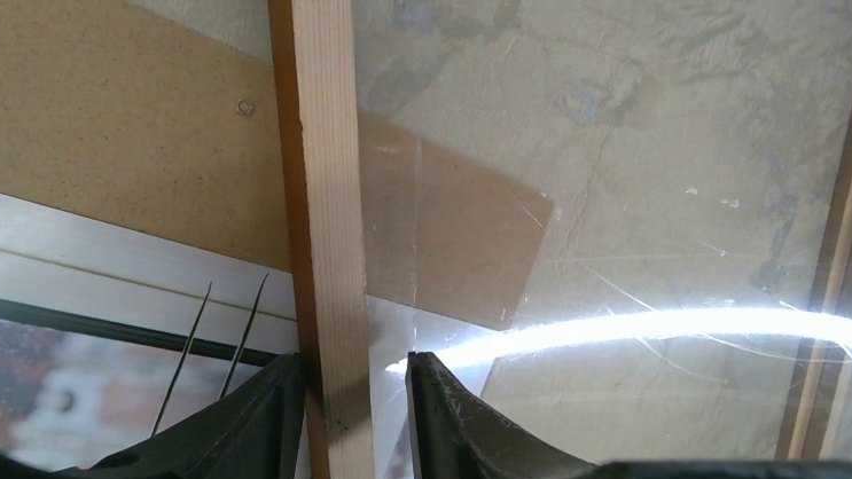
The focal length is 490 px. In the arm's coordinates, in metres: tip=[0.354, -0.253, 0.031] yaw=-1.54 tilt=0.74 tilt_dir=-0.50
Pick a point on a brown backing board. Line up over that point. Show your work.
Brown backing board: pixel (63, 100)
Spot straight below the gripper: (357, 363)
Gap right in the picture: about -0.070 m
Gap up in the picture: about 0.072 m
Picture right, in the arm's axes = (cos(yaw), sin(yaw)) = (cos(-1.54), sin(-1.54)) = (0.031, -1.000)
Picture up, in the arm's axes = (-sin(yaw), cos(yaw)) = (1.000, 0.031)
Move = gap right * picture right + gap up * picture up = -0.070 * (0.031, -1.000) + 0.072 * (1.000, 0.031) = (0.070, 0.072) m
Target = tip + move = (0.354, -0.253) + (0.070, 0.072) = (0.424, -0.181) m
Length of the move = sqrt(0.070^2 + 0.072^2) = 0.100 m
Lined up already (within 0.02 m)? 0.100 >= 0.02, so no
